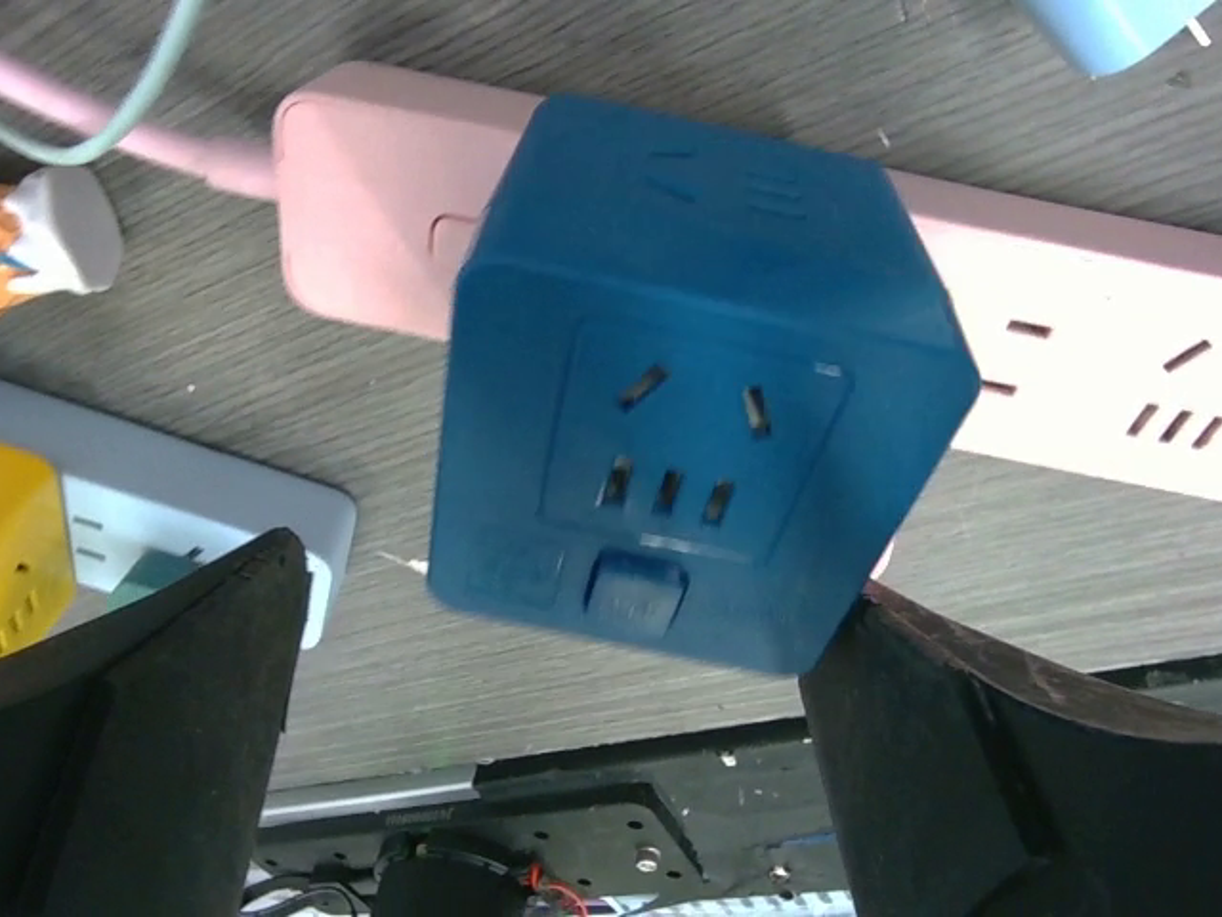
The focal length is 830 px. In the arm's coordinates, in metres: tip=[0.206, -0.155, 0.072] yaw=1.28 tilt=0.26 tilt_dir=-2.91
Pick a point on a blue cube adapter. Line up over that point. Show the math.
Blue cube adapter: pixel (701, 383)
Going straight down, the gripper lands at: (584, 381)
Offset right in the image ≈ 0.022 m
Offset up in the image ≈ 0.056 m
Image right, in the arm's axes = (cos(yaw), sin(yaw)) = (cos(1.28), sin(1.28)) = (0.287, 0.958)
Image up, in the arm's axes = (-sin(yaw), cos(yaw)) = (-0.958, 0.287)
Move = offset right × image right + offset up × image up = 0.022 × (0.287, 0.958) + 0.056 × (-0.958, 0.287) = (-0.047, 0.037) m
New position = tip + move = (0.206, -0.155) + (-0.047, 0.037) = (0.159, -0.118) m
Distance to move = √((-0.047)² + 0.037²) = 0.060 m
Already lined up (within 0.02 m)? 0.060 ≥ 0.02, so no
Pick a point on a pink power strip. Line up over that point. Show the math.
Pink power strip: pixel (1131, 373)
Going straight down, the gripper lands at: (584, 381)
Offset right in the image ≈ 0.102 m
Offset up in the image ≈ 0.028 m
Image right, in the arm's axes = (cos(yaw), sin(yaw)) = (cos(1.28), sin(1.28)) = (0.287, 0.958)
Image up, in the arm's axes = (-sin(yaw), cos(yaw)) = (-0.958, 0.287)
Move = offset right × image right + offset up × image up = 0.102 × (0.287, 0.958) + 0.028 × (-0.958, 0.287) = (0.002, 0.106) m
New position = tip + move = (0.206, -0.155) + (0.002, 0.106) = (0.208, -0.049) m
Distance to move = √(0.002² + 0.106²) = 0.106 m
Already lined up (within 0.02 m)? 0.106 ≥ 0.02, so no
